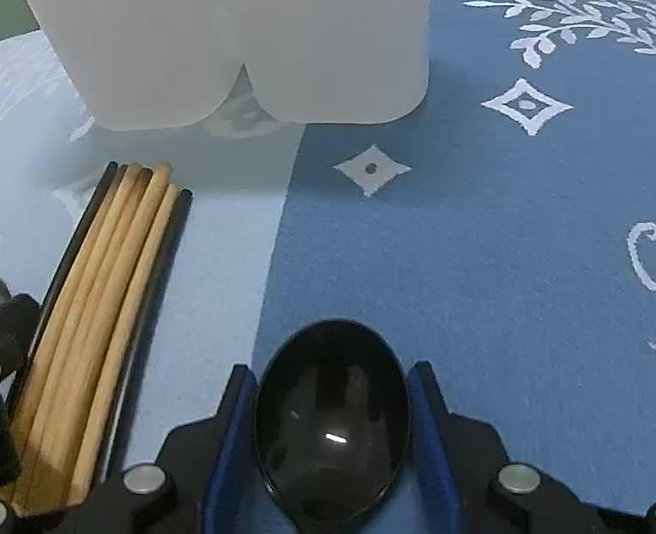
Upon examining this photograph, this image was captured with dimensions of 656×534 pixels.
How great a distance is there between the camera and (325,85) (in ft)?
0.565

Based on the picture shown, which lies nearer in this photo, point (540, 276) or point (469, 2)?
point (540, 276)

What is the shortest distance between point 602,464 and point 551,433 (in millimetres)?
15

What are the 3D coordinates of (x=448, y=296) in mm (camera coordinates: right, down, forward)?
(32, 8, 138)

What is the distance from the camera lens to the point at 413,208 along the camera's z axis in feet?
0.515

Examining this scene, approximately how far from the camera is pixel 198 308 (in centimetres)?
14.7

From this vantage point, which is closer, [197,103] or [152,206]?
[152,206]

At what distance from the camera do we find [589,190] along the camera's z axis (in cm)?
15.2

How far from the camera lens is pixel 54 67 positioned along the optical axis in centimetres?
24.9

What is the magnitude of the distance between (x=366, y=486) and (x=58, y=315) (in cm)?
10.4

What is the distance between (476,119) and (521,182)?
3.3 cm

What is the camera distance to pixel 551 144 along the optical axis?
165 millimetres

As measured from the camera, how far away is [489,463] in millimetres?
82

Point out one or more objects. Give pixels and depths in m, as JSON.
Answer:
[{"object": "black spoon", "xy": [334, 422], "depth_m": 0.107}, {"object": "dark blue mat", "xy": [589, 249], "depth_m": 0.140}]

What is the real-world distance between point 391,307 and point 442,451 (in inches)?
2.25

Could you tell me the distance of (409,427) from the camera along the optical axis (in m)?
0.109

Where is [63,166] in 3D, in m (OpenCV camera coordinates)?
(-0.109, -0.041, 0.195)

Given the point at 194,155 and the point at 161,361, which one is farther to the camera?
the point at 194,155
